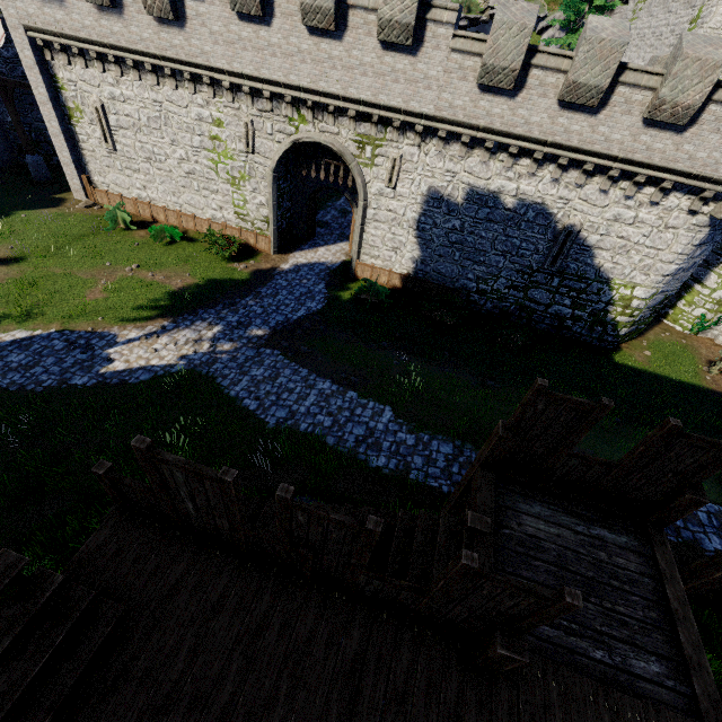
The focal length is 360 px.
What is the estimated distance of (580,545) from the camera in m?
6.04

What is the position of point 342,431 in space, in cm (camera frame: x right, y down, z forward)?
(-61, 231, 1185)

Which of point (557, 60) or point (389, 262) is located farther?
point (389, 262)

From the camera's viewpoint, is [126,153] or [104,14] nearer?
[104,14]

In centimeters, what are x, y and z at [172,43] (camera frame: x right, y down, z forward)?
(-825, -1387, 1577)

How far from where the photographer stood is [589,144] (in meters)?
13.9

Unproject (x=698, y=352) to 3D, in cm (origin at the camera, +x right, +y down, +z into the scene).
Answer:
(1897, -47, 2027)

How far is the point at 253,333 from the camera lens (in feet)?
53.3

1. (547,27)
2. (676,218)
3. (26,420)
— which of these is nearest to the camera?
(26,420)

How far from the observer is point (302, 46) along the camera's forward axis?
47.5 feet

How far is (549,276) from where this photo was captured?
17875 millimetres

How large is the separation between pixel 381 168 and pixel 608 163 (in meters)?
9.23

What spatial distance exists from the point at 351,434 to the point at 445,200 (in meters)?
12.1

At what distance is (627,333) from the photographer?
1911 cm

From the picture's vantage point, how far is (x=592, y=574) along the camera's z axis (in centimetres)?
571

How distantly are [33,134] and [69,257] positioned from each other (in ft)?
45.0

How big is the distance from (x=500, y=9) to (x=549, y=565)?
16.6 meters

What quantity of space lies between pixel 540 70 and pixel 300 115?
390 inches

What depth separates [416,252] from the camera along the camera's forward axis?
62.5ft

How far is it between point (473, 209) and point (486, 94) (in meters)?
4.42

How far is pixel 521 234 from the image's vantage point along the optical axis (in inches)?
670

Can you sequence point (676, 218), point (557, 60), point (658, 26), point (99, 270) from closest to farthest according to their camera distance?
1. point (557, 60)
2. point (676, 218)
3. point (99, 270)
4. point (658, 26)

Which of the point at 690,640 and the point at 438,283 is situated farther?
the point at 438,283
